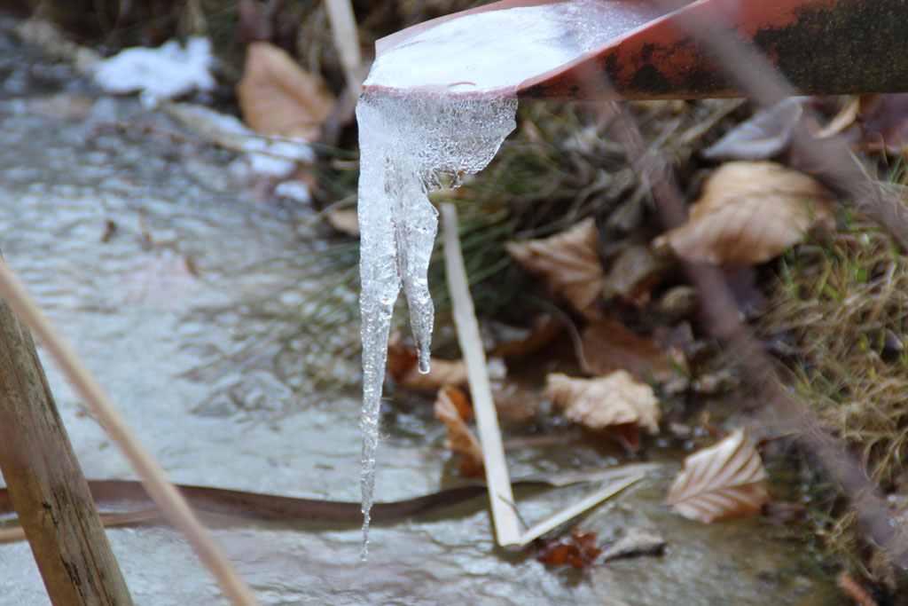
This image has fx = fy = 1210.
Input: Depth-wise, which is further back, the dry brown leaf located at column 751, row 215 or the icicle located at column 408, row 221?
Output: The dry brown leaf, by depth.
Input: Please compare the white snow patch located at column 158, row 70 and the pale wooden stick in water located at column 480, row 386 and say which is nearer to the camera.
Output: The pale wooden stick in water.
Input: Looking at this photo, would you say the spot at column 242, row 180 is nearer to the camera than the spot at column 590, row 479?
Output: no
Input: How far from the white snow patch located at column 158, row 70 is the pale wooden stick in water located at column 480, row 386 in m?
Output: 0.603 metres
Input: camera to the spot at column 811, row 195 distance pls
(in m)
Output: Looks like 0.664 metres.
